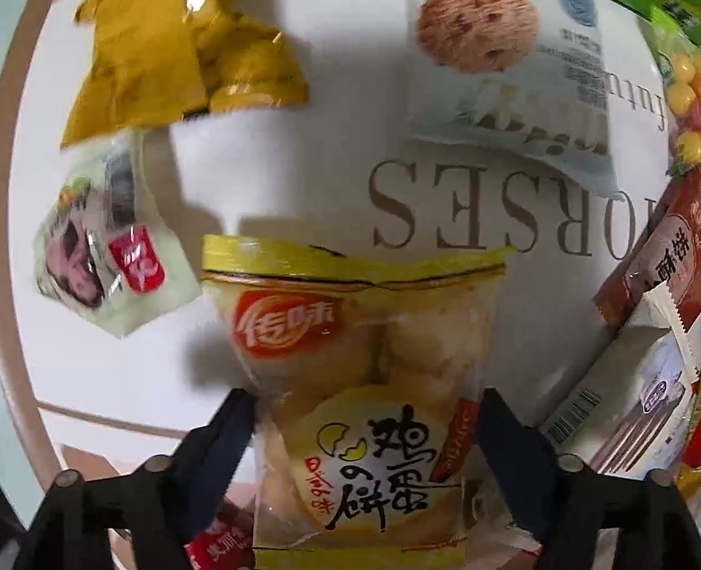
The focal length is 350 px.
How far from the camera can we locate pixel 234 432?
3.47 inches

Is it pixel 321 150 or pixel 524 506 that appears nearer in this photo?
pixel 524 506

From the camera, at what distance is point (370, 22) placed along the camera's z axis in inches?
3.09

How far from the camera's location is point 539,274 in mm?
93

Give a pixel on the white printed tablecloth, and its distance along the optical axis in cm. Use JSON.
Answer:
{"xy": [303, 163], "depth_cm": 8.7}

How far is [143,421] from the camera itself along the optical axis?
10.2 cm

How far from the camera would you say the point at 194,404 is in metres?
0.10

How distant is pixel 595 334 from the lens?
0.10 m

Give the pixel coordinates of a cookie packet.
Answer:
(502, 61)

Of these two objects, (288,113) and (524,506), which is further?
(288,113)

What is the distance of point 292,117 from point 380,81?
25mm

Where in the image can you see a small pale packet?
(104, 259)

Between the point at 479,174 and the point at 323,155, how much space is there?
0.04 m

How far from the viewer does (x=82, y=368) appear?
3.82 inches

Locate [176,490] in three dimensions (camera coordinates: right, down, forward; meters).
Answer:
(-0.040, 0.046, 0.062)

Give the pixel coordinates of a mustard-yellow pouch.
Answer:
(178, 38)

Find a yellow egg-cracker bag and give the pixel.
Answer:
(365,395)

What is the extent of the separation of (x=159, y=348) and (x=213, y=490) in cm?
4.7

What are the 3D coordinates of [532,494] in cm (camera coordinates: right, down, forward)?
(4.2, 4.8, 6.2)

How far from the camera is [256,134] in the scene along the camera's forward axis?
84 millimetres
